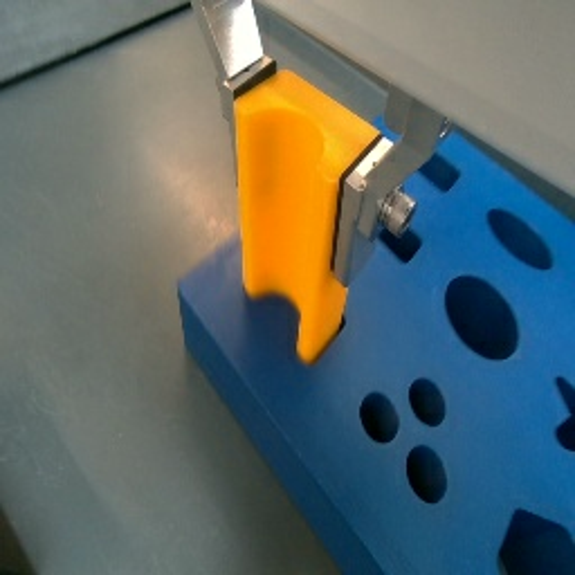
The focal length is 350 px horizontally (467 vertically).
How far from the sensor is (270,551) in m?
0.18

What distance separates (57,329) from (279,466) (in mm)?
152

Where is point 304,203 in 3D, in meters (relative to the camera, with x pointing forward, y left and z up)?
(0.139, -0.009, 0.025)

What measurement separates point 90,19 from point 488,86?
414 mm

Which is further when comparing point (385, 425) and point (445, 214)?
point (445, 214)

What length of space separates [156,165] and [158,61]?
0.12 m

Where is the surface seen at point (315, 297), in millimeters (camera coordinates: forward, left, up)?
(141, -14, -3)

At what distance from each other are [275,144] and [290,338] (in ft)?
0.24

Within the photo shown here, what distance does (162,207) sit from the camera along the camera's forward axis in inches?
10.70

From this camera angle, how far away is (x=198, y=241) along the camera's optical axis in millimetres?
261

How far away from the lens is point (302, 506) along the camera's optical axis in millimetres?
177

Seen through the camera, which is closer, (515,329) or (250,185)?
(250,185)

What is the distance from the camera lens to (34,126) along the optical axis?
0.972 feet

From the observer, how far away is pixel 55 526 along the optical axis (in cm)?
17.1

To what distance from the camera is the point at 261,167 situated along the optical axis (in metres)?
0.14

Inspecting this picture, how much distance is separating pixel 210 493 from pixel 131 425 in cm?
5.3

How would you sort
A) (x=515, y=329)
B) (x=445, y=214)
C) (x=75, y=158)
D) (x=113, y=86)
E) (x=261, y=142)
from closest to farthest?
1. (x=261, y=142)
2. (x=515, y=329)
3. (x=445, y=214)
4. (x=75, y=158)
5. (x=113, y=86)

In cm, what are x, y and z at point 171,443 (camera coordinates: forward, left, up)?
(19.5, 6.1, -6.5)

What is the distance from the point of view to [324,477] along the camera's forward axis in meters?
0.15

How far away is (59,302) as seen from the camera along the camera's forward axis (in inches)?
8.87

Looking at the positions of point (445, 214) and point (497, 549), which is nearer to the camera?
point (497, 549)

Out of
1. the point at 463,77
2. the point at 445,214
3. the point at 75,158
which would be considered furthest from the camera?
the point at 75,158

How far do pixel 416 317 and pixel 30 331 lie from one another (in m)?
0.23
